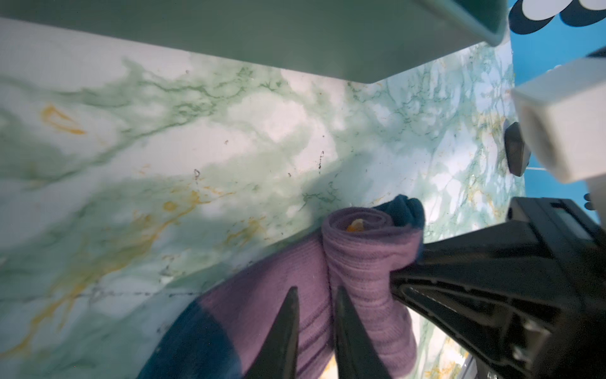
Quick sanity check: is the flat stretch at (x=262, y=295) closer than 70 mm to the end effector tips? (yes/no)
yes
